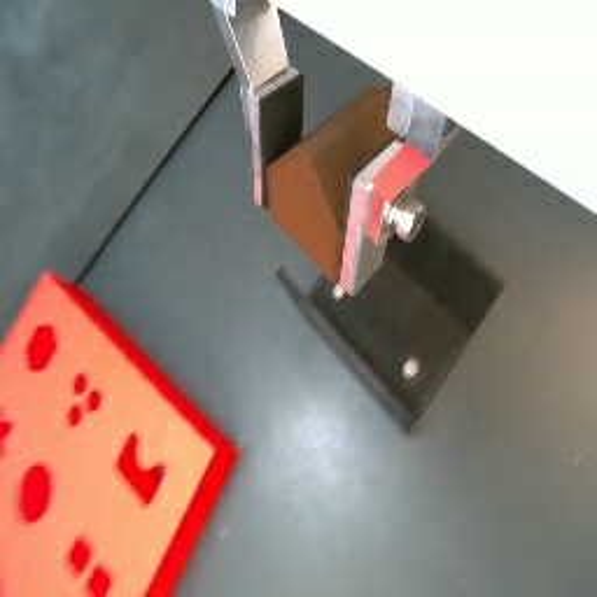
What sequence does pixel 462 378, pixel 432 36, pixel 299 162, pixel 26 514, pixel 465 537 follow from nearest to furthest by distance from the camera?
pixel 432 36 < pixel 299 162 < pixel 465 537 < pixel 462 378 < pixel 26 514

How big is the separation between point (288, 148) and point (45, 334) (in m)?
0.320

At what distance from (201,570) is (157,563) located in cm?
5.2

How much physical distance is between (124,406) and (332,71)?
0.314 metres

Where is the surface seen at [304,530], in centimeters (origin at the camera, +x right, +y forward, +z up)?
(1.0, 29.0, -13.8)

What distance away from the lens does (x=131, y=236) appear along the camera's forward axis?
40.0cm

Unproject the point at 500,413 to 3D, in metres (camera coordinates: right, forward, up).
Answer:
(0.157, 0.272, -0.064)

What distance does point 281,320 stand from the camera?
33.4cm

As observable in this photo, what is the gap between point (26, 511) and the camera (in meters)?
0.308

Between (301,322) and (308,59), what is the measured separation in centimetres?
21.8

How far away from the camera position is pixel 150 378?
12.17 inches

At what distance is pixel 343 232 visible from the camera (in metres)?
0.126

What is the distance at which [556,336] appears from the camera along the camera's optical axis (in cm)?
27.3

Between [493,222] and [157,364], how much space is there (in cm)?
32.0

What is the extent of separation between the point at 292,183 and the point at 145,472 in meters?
0.256

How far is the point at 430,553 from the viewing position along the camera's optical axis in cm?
26.4

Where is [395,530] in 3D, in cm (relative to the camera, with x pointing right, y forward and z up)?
(7.8, 27.3, -13.0)

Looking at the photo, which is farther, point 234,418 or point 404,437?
point 234,418

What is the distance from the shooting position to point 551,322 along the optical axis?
0.276 meters

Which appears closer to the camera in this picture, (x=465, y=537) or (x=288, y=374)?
(x=465, y=537)

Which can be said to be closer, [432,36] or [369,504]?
[432,36]

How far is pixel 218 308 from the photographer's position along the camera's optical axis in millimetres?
353

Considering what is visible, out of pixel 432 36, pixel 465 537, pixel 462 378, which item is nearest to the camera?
pixel 432 36
